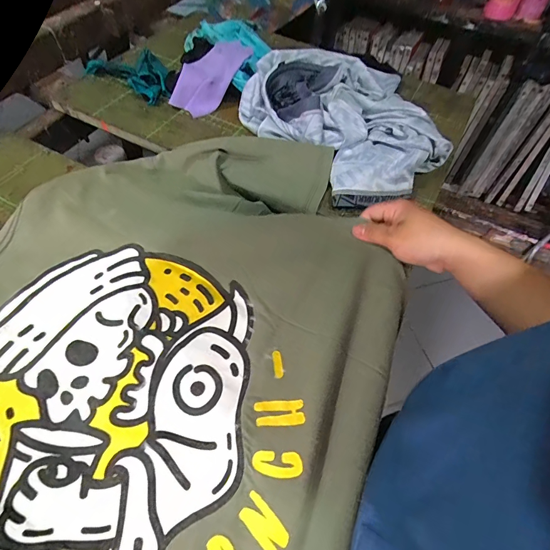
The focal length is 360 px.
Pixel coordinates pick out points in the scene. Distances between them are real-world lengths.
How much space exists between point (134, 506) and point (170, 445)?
0.046 metres

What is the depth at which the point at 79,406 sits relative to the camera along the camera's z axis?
1.014 feet

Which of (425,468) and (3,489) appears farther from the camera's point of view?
(3,489)

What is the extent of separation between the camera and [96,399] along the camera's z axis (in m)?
0.312

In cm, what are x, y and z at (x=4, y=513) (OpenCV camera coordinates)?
(-19.7, 17.3, 25.9)

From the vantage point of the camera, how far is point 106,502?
10.62 inches

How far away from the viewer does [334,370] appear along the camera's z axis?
316mm

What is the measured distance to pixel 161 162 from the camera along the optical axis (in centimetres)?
50.8

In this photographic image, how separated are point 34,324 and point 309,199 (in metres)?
0.333

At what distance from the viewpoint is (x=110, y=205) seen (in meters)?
0.428

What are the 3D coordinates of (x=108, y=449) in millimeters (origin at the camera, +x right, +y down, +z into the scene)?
(-135, 141, 289)

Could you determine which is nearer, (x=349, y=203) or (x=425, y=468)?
(x=425, y=468)

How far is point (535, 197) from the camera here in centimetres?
168.8

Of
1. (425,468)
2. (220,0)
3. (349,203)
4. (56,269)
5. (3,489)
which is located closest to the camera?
(425,468)

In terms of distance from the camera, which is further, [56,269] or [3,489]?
[56,269]

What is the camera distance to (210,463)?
29.0 cm

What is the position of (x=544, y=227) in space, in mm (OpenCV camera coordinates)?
(1263, -221, 1672)

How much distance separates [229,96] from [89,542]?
1.889 feet

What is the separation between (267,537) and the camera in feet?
0.846

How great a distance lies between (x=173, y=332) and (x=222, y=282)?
6.9cm

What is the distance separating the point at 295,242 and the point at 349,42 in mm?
1574

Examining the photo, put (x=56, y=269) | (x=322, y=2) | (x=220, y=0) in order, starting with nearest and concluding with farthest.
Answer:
(x=56, y=269) < (x=322, y=2) < (x=220, y=0)

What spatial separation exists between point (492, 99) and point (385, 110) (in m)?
1.183
